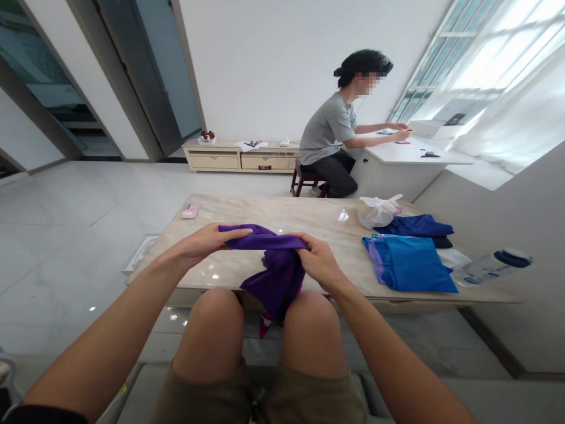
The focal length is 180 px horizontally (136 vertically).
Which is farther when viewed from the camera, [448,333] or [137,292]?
[448,333]

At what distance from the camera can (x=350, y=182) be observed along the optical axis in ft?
4.489

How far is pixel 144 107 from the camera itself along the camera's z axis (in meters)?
2.136

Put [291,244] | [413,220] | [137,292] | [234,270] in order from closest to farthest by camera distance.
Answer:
[137,292] < [291,244] < [234,270] < [413,220]

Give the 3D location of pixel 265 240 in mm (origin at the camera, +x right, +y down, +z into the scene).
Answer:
(-32, 70, 331)

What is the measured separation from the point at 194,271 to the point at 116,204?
1.670 m

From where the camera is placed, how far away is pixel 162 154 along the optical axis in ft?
8.804

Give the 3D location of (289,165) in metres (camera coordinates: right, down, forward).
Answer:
(0.068, -0.739, 2.241)

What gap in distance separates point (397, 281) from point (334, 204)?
1.842 ft

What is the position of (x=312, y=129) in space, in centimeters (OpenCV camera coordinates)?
(19.0, -74.3, 128.0)

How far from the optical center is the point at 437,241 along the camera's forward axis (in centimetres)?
88.3

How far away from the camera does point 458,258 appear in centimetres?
80.1

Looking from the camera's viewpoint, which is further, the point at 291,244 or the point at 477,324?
the point at 477,324

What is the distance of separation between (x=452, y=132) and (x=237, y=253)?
2.485m

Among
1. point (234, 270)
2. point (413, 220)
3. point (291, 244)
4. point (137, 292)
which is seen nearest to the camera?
point (137, 292)

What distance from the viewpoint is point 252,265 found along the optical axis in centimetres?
66.2

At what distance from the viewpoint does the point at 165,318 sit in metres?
0.881

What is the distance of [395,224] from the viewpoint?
0.932m

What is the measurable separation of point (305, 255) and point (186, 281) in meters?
2.939

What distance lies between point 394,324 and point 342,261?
670mm

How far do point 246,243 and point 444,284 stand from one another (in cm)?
75.1

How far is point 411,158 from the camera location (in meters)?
1.158

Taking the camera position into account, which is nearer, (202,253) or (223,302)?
(202,253)
